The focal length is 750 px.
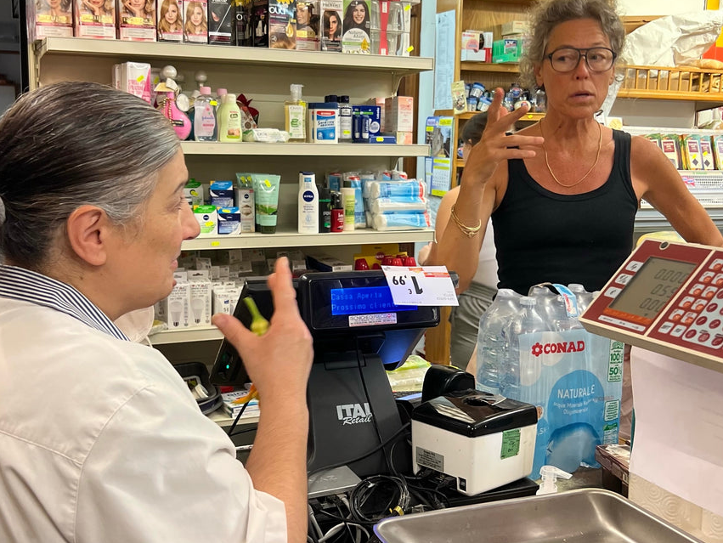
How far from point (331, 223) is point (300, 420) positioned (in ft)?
8.48

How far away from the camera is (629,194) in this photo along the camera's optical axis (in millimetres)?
2097

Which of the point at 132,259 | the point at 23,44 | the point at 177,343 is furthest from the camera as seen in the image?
the point at 23,44

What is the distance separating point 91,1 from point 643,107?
4.09 meters

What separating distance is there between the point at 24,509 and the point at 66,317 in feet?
0.76

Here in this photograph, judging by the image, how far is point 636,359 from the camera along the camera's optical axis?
116 centimetres

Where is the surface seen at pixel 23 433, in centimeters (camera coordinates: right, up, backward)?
(-38, -18, -84)

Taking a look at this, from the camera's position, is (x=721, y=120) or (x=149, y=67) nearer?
(x=149, y=67)

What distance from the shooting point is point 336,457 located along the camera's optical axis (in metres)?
1.43

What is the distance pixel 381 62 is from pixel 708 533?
113 inches

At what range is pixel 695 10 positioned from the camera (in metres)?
6.22

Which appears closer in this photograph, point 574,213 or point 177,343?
point 574,213

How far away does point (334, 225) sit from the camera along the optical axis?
3618 mm

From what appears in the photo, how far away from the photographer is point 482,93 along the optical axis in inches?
216

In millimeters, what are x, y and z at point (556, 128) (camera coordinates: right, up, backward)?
(547, 402, -2116)

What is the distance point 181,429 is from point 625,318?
0.61 metres

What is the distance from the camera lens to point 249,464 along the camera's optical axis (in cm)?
107

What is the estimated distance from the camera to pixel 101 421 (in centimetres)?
83

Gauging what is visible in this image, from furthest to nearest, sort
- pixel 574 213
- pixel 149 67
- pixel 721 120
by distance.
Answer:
1. pixel 721 120
2. pixel 149 67
3. pixel 574 213

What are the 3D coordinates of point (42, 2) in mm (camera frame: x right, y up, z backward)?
(-1284, 1085, -2977)

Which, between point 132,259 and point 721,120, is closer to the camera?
point 132,259

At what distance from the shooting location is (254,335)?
3.78ft

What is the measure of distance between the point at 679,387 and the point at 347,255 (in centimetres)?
301
